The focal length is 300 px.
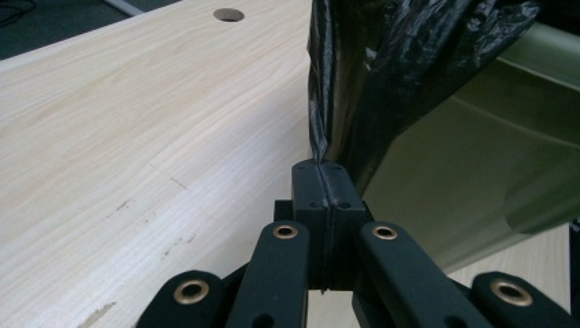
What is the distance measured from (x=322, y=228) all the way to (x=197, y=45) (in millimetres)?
402

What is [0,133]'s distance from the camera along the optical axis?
0.274 meters

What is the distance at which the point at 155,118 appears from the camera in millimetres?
312

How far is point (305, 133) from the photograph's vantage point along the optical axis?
0.328 meters

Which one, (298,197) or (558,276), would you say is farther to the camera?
(558,276)

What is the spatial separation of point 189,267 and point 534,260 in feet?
0.968

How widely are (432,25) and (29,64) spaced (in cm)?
43.1

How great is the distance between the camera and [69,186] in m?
0.248

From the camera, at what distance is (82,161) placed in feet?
0.871

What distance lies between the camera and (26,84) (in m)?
0.318

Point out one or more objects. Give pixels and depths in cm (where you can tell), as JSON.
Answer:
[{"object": "bag", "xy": [383, 62], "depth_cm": 9.3}, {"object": "green wall", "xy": [465, 178]}]

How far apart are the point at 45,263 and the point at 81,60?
0.259 m

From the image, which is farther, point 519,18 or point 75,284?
point 75,284

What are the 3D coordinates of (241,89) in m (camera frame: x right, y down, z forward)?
(-0.059, -0.091, 0.362)

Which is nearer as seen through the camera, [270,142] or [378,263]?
[378,263]

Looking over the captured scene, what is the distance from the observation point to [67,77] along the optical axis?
335 millimetres

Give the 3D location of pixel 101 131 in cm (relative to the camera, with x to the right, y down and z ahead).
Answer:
(-18.5, -3.2, 29.1)

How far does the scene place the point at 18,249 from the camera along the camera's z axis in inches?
8.31
